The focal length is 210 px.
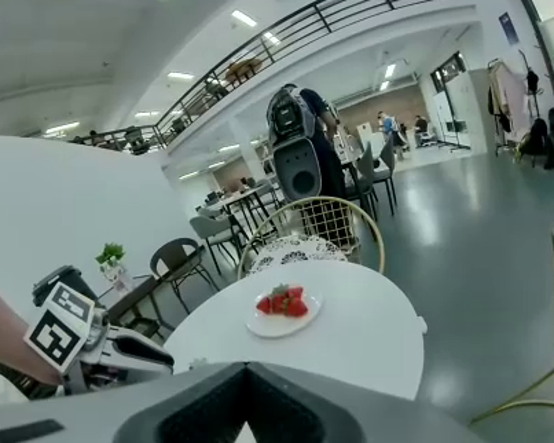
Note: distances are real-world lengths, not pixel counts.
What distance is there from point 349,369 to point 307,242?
0.624 m

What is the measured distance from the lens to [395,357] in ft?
0.679

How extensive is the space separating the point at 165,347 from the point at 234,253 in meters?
2.675

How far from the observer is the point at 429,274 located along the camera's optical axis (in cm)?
120.8

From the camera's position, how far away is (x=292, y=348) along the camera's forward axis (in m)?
0.277

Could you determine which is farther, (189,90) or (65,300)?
(189,90)

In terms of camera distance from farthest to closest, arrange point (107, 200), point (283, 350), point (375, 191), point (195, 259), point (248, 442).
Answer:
point (375, 191) → point (107, 200) → point (195, 259) → point (283, 350) → point (248, 442)

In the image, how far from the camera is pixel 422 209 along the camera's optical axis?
213.4 cm

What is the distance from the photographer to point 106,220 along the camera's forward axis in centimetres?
242.2

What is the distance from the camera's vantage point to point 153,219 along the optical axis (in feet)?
10.233

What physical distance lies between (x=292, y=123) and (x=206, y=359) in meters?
1.470

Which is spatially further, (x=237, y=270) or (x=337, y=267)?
(x=237, y=270)

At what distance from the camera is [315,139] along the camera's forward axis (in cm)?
142.2

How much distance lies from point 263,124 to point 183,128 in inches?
87.24

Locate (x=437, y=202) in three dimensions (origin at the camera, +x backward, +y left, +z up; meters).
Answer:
(-2.136, -1.819, 0.276)

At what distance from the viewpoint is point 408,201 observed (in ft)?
8.081

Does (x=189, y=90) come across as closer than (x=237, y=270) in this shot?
No

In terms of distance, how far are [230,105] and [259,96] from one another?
69.7 cm

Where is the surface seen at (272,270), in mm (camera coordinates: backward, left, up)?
(-551, 10, -131)

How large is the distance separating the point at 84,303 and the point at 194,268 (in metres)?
2.106

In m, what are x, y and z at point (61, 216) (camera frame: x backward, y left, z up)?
(-1.885, 2.731, 0.212)

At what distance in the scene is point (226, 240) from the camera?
89.89 inches

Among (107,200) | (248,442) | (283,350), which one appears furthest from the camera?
(107,200)
